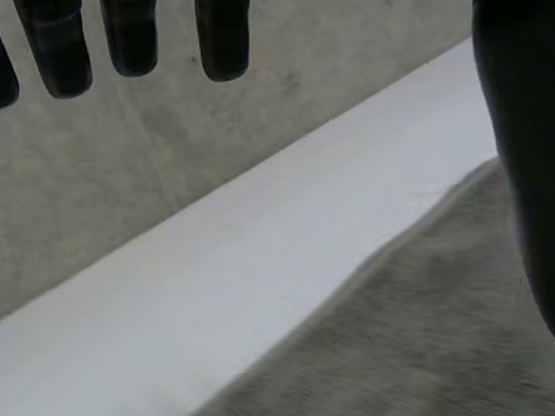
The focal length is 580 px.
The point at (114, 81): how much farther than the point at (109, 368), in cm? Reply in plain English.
The point at (114, 81) sits deeper in the scene than the point at (109, 368), by 24.2 centimetres.
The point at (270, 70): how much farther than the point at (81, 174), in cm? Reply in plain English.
The point at (270, 70) sits deeper in the scene than the point at (81, 174), by 11.4 centimetres.
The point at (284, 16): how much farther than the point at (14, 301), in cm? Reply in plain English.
The point at (284, 16) sits deeper in the scene than the point at (14, 301), by 14.5 centimetres.
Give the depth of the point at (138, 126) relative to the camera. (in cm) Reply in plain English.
In this image, the depth of the point at (138, 126) is roughly 67.8 centimetres.
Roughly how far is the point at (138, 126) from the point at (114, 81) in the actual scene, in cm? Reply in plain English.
The distance from the point at (138, 126) to the point at (114, 81) is 5.5 centimetres.
